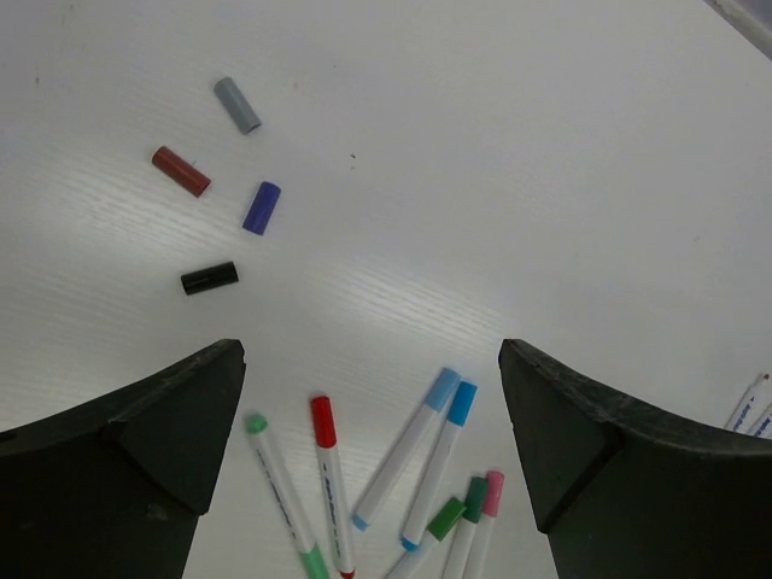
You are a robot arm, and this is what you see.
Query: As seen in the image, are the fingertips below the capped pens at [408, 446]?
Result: no
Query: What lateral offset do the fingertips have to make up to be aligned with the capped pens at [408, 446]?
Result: right 1.9 centimetres
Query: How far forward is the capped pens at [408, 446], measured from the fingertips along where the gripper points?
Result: approx. 4.1 centimetres
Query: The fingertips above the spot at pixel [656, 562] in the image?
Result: yes
